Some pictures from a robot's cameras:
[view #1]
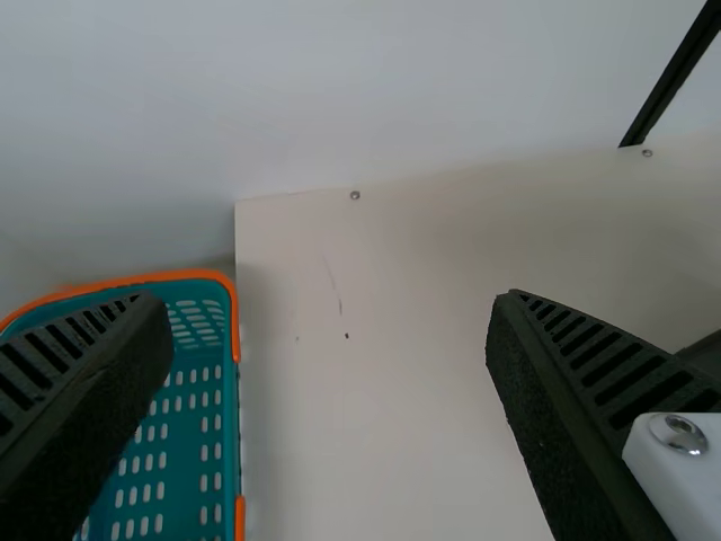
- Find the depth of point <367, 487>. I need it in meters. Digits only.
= 0.429
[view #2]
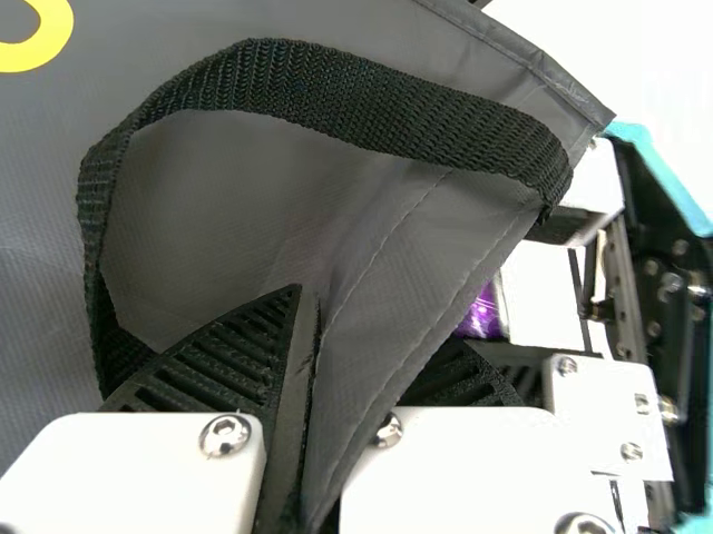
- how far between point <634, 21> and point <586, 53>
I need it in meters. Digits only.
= 0.062
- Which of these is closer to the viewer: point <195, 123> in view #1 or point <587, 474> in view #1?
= point <587, 474> in view #1
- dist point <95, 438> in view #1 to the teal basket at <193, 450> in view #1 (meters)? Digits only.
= 0.579
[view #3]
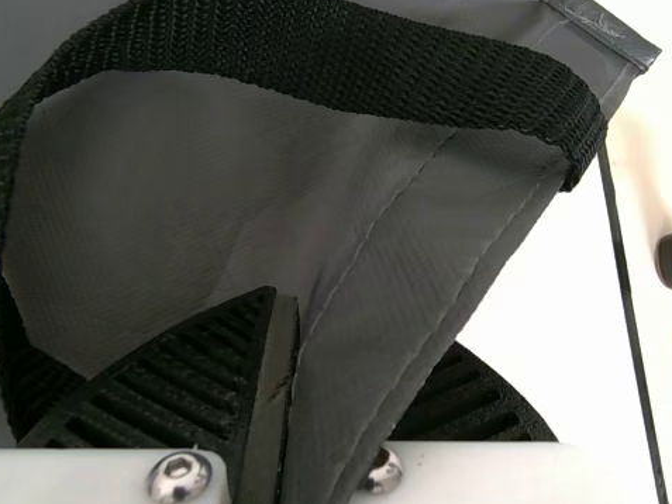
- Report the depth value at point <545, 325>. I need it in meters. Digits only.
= 0.461
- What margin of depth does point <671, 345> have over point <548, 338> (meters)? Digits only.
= 0.094
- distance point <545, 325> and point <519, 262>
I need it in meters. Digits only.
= 0.059
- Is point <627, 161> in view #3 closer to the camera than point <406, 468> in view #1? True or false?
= False.
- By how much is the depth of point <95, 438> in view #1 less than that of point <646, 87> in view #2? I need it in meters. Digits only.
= 0.585
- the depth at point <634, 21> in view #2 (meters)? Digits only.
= 0.485
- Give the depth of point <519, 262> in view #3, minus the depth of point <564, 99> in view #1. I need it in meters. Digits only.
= -0.105
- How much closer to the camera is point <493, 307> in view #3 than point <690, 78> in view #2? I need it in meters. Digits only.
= 0.215
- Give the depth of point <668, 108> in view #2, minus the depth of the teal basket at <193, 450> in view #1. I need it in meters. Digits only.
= 0.106
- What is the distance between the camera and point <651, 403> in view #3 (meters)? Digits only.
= 0.522
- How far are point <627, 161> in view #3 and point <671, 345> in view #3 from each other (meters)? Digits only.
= 0.196
